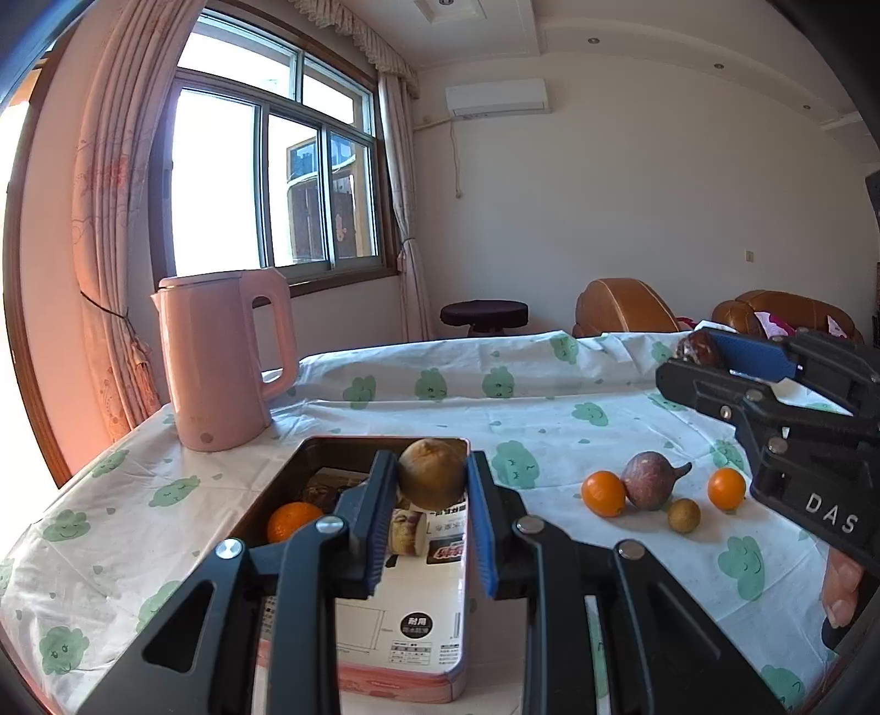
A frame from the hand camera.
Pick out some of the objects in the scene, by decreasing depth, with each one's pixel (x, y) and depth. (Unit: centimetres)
dark round stool: [485, 318]; 207.5 cm
pink curtain: [395, 109]; 187.1 cm
white air conditioner: [522, 96]; 179.4 cm
brown leather armchair: [619, 304]; 127.2 cm
pink electric kettle: [219, 395]; 34.5 cm
small brown fruit: [323, 496]; 24.6 cm
orange fruit: [603, 492]; 21.8 cm
purple round vegetable: [649, 479]; 20.3 cm
orange fruit: [288, 518]; 19.9 cm
small brown fruit: [683, 515]; 18.1 cm
small brown fruit: [432, 476]; 11.0 cm
small brown fruit: [698, 347]; 10.9 cm

